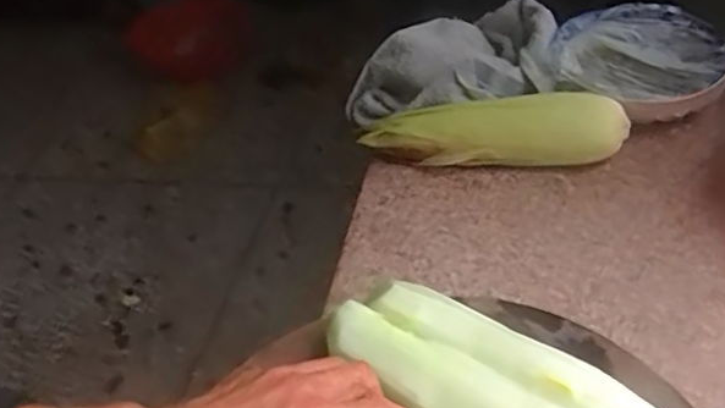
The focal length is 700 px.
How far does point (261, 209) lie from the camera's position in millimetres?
1748

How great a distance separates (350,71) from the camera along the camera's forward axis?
2025 millimetres

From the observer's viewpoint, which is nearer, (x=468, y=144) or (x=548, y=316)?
(x=548, y=316)

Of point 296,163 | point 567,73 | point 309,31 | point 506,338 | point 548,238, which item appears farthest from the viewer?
point 309,31

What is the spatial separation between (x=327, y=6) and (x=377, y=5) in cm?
18.5

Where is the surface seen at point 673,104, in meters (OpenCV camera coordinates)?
(0.290, -0.093, 0.621)

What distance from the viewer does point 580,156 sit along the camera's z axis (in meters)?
0.622

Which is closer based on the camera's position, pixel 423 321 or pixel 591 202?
pixel 423 321

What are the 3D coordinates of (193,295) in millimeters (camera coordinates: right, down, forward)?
(-369, 199, 1608)

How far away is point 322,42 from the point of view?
212.1cm

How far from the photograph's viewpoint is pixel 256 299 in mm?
1572

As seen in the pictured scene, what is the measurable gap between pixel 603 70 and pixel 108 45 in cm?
203.2

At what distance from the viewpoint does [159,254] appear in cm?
172.6

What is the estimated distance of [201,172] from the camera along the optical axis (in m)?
1.886

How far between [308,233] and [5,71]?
134.1 cm

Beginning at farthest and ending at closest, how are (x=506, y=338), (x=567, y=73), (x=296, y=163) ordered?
(x=296, y=163) > (x=567, y=73) > (x=506, y=338)

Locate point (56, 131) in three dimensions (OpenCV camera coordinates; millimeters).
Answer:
(-889, -217, 2150)

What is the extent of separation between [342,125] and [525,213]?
1359 mm

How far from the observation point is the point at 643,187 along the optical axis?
61.5cm

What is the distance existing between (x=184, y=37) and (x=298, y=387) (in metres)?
2.110

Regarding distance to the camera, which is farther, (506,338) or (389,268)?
(389,268)

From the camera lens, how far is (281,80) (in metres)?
2.114

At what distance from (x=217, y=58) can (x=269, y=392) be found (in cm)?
197.4
